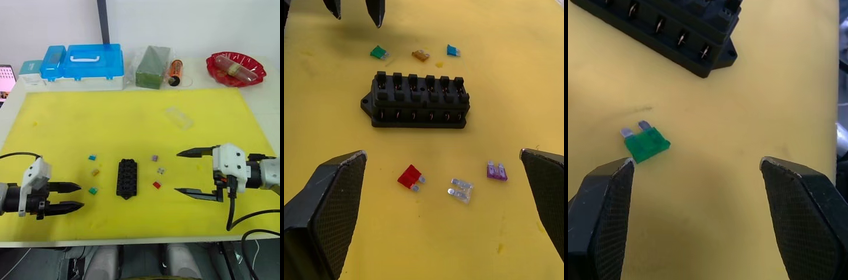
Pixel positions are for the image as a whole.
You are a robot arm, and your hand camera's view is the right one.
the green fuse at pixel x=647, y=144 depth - 127mm
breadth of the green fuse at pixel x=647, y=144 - 17mm
